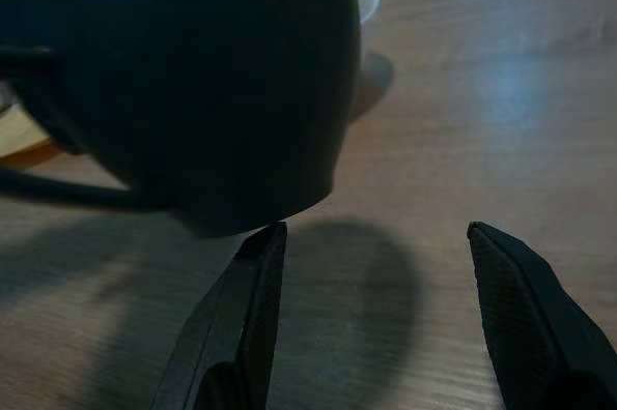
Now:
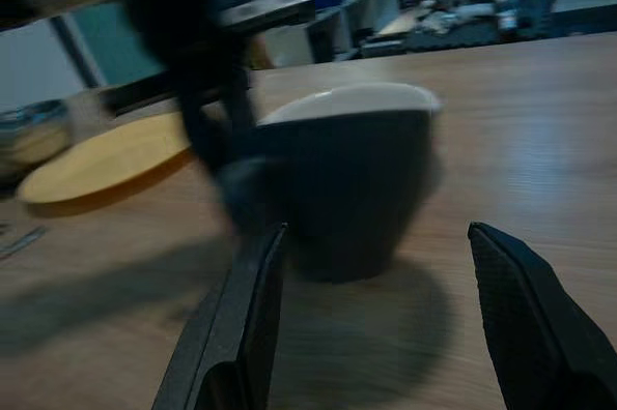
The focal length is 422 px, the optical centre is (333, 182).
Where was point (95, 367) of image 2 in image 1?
[42, 311]
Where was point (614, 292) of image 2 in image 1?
[568, 162]
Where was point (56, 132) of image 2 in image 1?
out of view
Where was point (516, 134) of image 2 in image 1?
[471, 28]
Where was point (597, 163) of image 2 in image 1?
[554, 44]
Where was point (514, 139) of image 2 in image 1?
[469, 34]
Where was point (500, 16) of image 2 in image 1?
out of view
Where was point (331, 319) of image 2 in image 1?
hidden
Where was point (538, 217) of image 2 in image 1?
[493, 104]
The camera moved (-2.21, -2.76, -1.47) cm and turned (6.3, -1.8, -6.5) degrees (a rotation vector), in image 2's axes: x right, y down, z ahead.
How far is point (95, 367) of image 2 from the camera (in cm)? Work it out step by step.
Match in image 1: (42, 311)
Lens distortion: small
Without the rotation = (42, 311) rotated by (-6.3, 1.8, 6.5) degrees = (36, 326)
Disparity in x = 36 − 95 = -59 px
Pixels from centre = 36 − 333 = -297 px
Depth = (focal length × move right − pixels from centre × move ahead) / disparity = (422 × (-2.21) − (-297) × (-1.47)) / (-59) = (-932.62 − 436.59) / (-59) = -1369.21 / (-59) = 23.2 cm
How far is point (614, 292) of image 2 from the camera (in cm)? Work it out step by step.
Match in image 1: (568, 162)
Lens distortion: small
Without the rotation = (568, 162) rotated by (-6.3, 1.8, 6.5) degrees = (585, 237)
Disparity in y = 237 − 292 = -55 px
Pixels from centre = 237 − 182 = 55 px
Depth = (focal length × move down − pixels from centre × move ahead) / disparity = (422 × (-2.76) − 55 × (-1.47)) / (-55) = (-1164.72 − (-80.85)) / (-55) = -1083.87 / (-55) = 19.7 cm
